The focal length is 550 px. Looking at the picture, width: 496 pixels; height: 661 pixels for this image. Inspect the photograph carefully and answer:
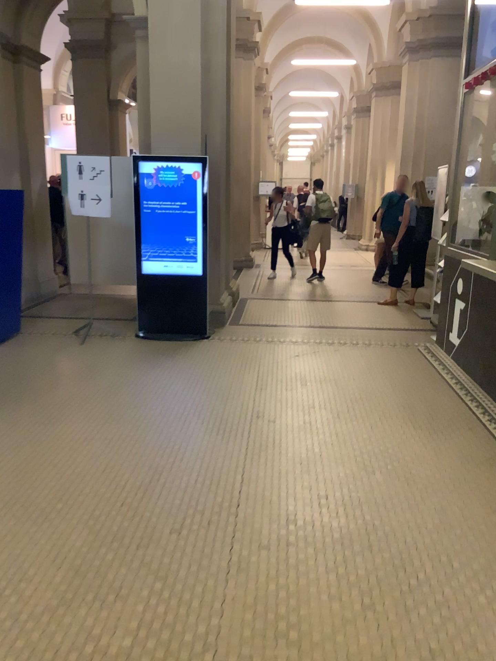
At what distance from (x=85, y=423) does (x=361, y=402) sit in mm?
1875

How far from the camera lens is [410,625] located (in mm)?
1915

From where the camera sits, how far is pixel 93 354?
15.8ft

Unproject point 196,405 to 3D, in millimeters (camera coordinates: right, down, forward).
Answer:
(-348, 565, 3799)

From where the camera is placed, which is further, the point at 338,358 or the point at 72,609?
the point at 338,358

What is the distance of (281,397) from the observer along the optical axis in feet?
13.0

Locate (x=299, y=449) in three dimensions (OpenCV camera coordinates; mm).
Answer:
(305, 731, 3201)

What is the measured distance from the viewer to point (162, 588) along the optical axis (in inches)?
81.4

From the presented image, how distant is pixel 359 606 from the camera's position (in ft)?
6.54

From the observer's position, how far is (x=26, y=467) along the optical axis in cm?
294

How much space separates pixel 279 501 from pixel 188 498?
438 millimetres

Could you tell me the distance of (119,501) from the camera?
8.68 feet

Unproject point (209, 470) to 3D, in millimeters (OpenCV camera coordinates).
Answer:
(-202, 784, 2951)

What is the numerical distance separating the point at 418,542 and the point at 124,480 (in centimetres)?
145

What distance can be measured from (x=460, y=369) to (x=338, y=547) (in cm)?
258

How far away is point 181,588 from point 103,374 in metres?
2.51

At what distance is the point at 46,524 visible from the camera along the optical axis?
2.45 meters

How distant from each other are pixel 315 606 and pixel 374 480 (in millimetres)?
1001

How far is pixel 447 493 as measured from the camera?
9.09 feet
